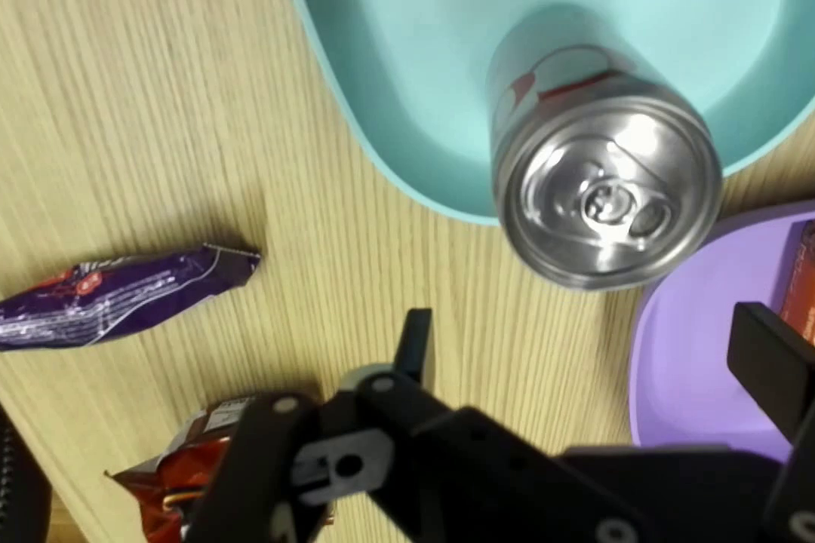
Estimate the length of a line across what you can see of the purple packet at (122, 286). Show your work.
Real size ≈ 3.4 cm
Edge pixels: (118, 258), (130, 334)
Size in pixels = √((130 - 118)² + (334 - 258)²) = 77 px
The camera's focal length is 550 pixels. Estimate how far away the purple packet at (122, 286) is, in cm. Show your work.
Distance from the camera = focal length · real size / size in pixels = 550 · 3.4 / 77 = 24.3 cm
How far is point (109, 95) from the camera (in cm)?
23.2
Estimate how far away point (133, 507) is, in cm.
38.1
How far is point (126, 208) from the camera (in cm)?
26.0
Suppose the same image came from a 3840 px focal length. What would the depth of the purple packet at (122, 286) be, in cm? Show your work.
Distance from the camera = focal length · real size / size in pixels = 3840 · 3.4 / 77 = 169.6 cm
